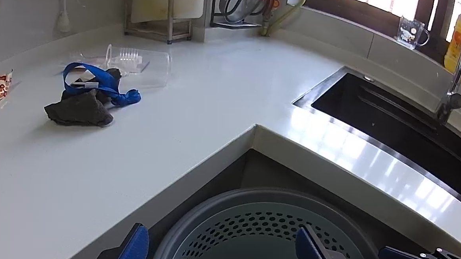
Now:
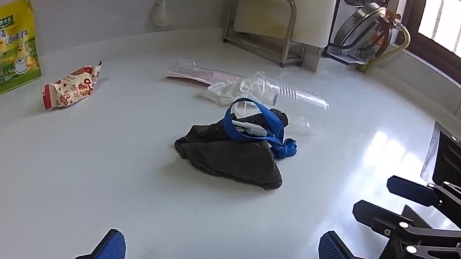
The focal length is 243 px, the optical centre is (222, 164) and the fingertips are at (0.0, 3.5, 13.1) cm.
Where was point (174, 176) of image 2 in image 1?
[41, 132]
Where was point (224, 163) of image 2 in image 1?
[67, 112]
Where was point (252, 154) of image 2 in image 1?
[82, 101]
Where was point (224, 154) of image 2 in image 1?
[66, 106]
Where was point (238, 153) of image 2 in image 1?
[74, 103]
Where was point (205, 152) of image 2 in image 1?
[56, 108]
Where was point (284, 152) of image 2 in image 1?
[122, 99]
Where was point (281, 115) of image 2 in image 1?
[114, 71]
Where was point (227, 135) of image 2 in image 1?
[68, 92]
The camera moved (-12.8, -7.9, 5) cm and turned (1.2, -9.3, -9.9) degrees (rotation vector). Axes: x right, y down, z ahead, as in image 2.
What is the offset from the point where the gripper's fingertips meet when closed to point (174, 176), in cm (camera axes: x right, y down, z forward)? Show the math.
In image 1: (41, 132)
Lens distortion: too large to triangulate
Depth ≈ 21.8 cm
Right of the camera = (x - centre x) * depth / focal length = (174 - 222) * 21.8 / 243 = -4.3 cm
Down from the camera = (y - centre y) * depth / focal length = (176 - 164) * 21.8 / 243 = 1.1 cm
Offset = (right, down, depth) - fingertips = (-4.3, 1.1, 21.8) - (0.0, 3.5, 13.1) = (-4.3, -2.4, 8.7) cm
Between the fingers? no
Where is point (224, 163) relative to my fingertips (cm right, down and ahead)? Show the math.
In image 1: (67, 112)
Lens distortion: too large to triangulate
Depth ≈ 21.1 cm
Right of the camera = (x - centre x) * depth / focal length = (224 - 222) * 21.1 / 243 = 0.2 cm
Down from the camera = (y - centre y) * depth / focal length = (163 - 164) * 21.1 / 243 = -0.1 cm
Offset = (right, down, depth) - fingertips = (0.2, -0.1, 21.1) - (0.0, 3.5, 13.1) = (0.2, -3.6, 8.0) cm
Between the fingers? no
